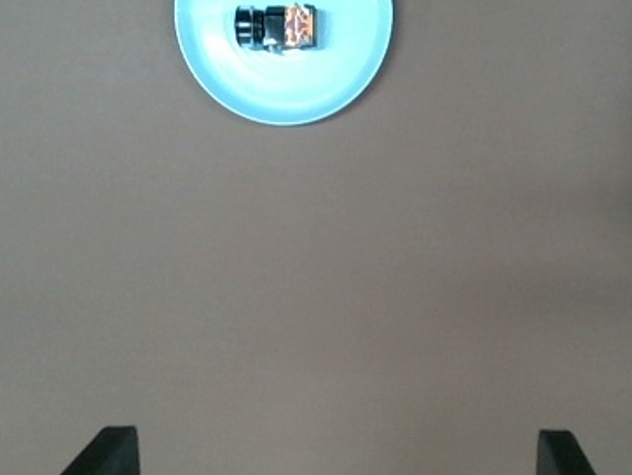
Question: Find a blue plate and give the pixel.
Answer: (344, 74)

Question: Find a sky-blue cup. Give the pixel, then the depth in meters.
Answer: I don't see any sky-blue cup in this image.

